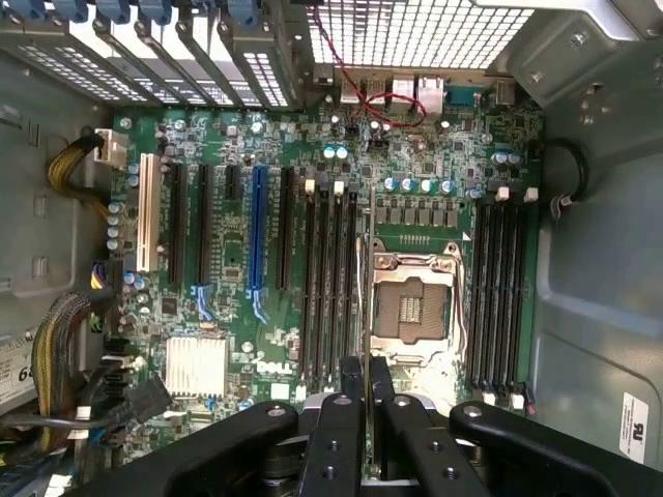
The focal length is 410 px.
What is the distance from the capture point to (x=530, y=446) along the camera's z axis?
87 mm

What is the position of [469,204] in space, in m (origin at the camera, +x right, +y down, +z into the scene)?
(0.102, -0.036, 0.299)

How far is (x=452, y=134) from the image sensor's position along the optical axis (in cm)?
29.8

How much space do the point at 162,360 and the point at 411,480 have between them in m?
0.275

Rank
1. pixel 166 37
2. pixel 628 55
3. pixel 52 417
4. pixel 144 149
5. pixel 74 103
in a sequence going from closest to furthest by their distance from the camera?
pixel 628 55 < pixel 166 37 < pixel 52 417 < pixel 74 103 < pixel 144 149

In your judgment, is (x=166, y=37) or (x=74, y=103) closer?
(x=166, y=37)

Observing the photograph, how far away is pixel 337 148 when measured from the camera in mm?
301

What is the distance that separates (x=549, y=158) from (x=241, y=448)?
287 mm

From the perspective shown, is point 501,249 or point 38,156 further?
point 501,249

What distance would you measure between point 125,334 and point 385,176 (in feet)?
0.757

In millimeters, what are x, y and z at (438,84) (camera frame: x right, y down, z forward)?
(71, -112, 268)

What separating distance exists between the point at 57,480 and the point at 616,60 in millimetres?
391

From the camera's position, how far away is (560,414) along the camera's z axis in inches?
10.14

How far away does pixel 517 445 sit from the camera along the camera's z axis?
90 millimetres

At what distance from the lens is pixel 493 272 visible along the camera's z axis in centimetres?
29.7

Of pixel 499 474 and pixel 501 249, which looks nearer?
pixel 499 474

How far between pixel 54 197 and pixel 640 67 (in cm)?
32.9

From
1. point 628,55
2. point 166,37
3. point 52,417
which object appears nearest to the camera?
point 628,55

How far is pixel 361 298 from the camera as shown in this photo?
29.4 cm

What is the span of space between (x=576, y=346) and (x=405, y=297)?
11.2 cm

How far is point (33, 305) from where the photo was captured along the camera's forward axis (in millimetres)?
247

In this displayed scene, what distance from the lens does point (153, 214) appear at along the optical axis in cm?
29.6

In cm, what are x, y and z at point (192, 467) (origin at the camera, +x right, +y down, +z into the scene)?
(-2.7, 4.2, 7.9)
